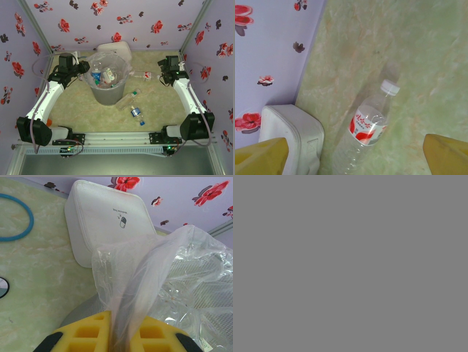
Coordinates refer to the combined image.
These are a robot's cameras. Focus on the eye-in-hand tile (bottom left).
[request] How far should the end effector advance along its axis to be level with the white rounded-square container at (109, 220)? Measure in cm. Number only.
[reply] 31.2
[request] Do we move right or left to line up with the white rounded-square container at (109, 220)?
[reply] left
